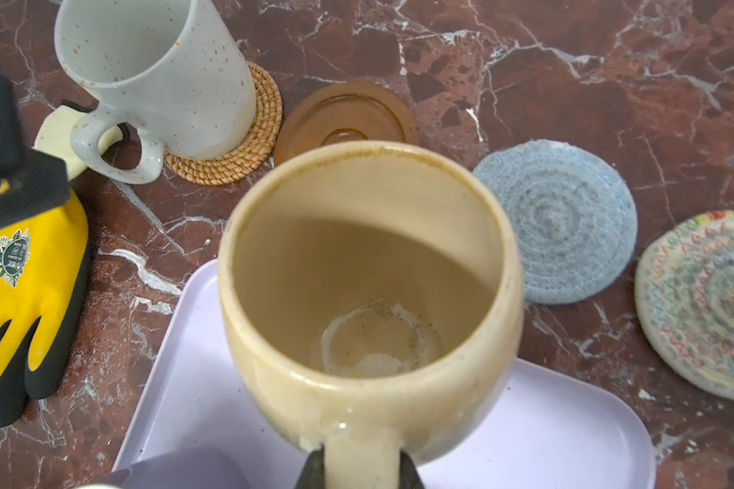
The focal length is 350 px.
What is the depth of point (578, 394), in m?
0.211
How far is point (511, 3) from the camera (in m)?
0.272
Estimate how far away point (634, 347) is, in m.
0.216
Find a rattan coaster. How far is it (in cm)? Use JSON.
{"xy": [217, 171], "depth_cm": 27.9}
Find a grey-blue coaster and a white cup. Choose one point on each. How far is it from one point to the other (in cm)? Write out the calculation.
Grey-blue coaster: at (565, 199), depth ≈ 23.2 cm
White cup: at (144, 44), depth ≈ 25.1 cm
Offset across the image ≈ 31.0 cm
Depth offset = 25.1 - 23.2 = 1.9 cm
Distance = sqrt(offset across the image^2 + depth offset^2) = sqrt(31.0^2 + 1.9^2) = 31.1 cm
